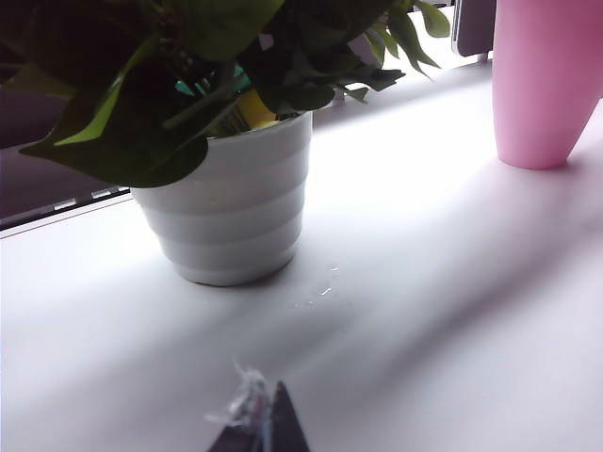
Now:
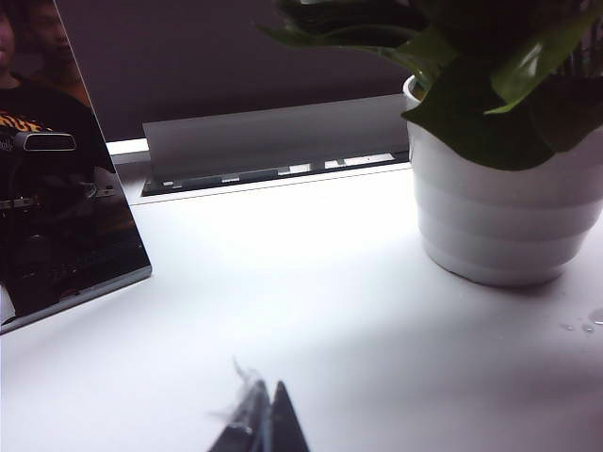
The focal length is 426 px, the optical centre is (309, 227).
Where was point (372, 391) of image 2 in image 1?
[110, 427]
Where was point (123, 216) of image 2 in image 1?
out of view
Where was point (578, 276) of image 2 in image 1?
[305, 257]
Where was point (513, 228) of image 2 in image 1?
[228, 231]
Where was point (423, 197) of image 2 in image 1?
[148, 219]
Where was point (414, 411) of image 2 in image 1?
[151, 432]
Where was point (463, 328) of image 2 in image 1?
[205, 333]
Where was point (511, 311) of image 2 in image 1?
[249, 304]
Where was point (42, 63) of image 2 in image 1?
out of view
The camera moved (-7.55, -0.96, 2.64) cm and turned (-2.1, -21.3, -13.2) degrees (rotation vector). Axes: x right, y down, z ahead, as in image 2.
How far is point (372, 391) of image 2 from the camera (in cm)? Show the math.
Match in image 1: (110, 427)
Lens distortion: small
Corrected for the turn = (110, 427) rotated by (2.1, 21.3, 13.2) degrees = (249, 361)
Parallax in x = 249 - 372 = -123 px
Pixels from centre = 249 - 309 = -60 px
Depth = (focal length * move right - pixels from centre * move ahead) / parallax = (426 * (-7.55) - (-60) * 2.64) / (-123) = (-3216.3 - (-158.4)) / (-123) = -3057.9 / (-123) = 24.9 cm
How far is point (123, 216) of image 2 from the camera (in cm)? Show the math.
Match in image 1: out of view, so can't triangulate
Depth by eye ~ 33.9 cm
